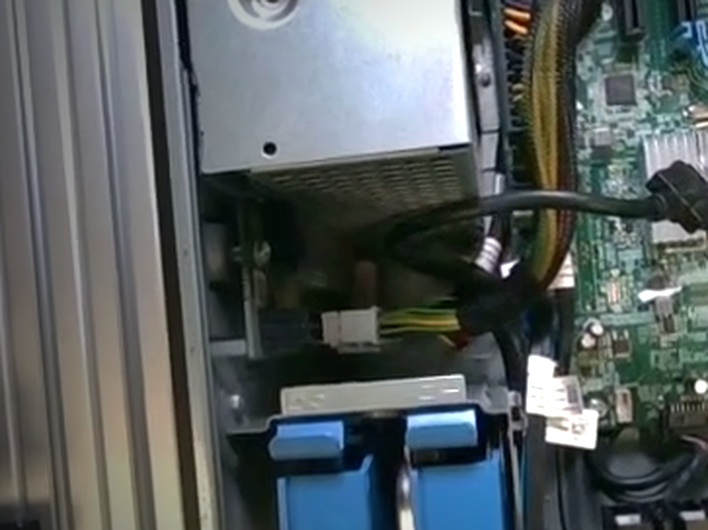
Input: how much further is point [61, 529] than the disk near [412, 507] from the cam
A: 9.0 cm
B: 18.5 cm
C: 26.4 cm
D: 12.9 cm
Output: B: 18.5 cm
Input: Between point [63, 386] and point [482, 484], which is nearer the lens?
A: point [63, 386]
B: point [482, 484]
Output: B: point [482, 484]
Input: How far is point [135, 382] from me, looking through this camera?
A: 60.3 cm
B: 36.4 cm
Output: B: 36.4 cm
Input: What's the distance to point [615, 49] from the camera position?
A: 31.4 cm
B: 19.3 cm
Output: A: 31.4 cm
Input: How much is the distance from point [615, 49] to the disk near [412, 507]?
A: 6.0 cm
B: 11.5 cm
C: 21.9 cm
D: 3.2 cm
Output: C: 21.9 cm
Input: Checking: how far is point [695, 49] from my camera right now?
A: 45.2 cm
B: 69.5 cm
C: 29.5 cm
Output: C: 29.5 cm
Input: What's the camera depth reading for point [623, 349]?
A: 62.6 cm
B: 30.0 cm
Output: B: 30.0 cm
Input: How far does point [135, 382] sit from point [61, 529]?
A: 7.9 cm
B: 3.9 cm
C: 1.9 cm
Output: A: 7.9 cm
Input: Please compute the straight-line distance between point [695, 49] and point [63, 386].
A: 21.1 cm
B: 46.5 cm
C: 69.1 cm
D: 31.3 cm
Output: D: 31.3 cm
